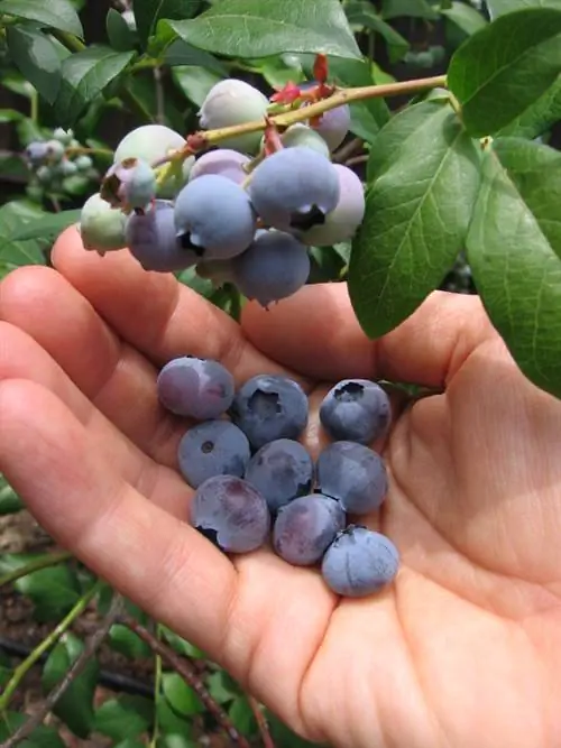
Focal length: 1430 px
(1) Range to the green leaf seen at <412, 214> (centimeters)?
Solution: The camera is 28.1 cm from the green leaf seen at <412, 214>.
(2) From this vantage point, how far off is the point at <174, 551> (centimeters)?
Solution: 31.7 cm.
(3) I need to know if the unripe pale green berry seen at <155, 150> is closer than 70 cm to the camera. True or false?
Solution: True.
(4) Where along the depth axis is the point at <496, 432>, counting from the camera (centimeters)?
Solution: The point at <496, 432> sits about 33.5 cm away.
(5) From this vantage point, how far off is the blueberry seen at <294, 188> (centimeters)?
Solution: Looks like 25.5 cm.
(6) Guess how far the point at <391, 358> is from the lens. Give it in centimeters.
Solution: It's roughly 37.4 cm from the lens.
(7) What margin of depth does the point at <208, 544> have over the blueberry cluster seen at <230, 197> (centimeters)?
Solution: I'd say 6.9 cm.
